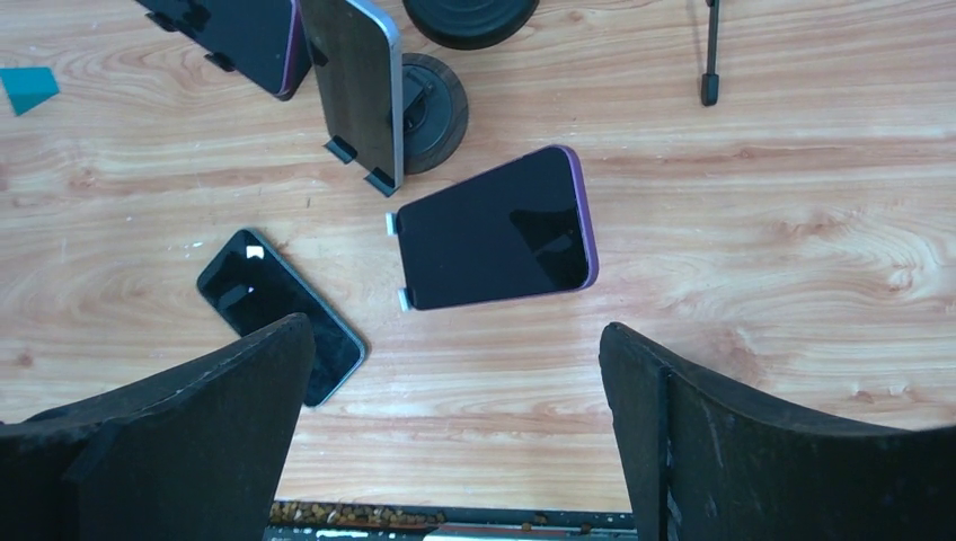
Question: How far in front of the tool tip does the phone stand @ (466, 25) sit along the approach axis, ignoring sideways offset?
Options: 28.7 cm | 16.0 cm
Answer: 28.7 cm

